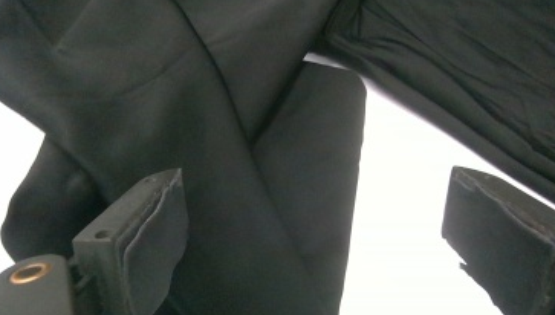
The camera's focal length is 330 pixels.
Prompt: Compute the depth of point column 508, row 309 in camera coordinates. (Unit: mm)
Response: I'd estimate 71 millimetres.

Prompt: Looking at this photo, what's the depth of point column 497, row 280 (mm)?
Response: 74 millimetres, roughly.

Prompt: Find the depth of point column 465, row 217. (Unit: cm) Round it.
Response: Roughly 8 centimetres.

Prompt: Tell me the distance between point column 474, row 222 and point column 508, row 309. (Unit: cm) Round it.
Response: That's roughly 2 centimetres.

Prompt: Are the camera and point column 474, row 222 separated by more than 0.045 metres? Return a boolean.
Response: true

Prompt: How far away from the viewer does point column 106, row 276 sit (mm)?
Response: Approximately 63 millimetres.

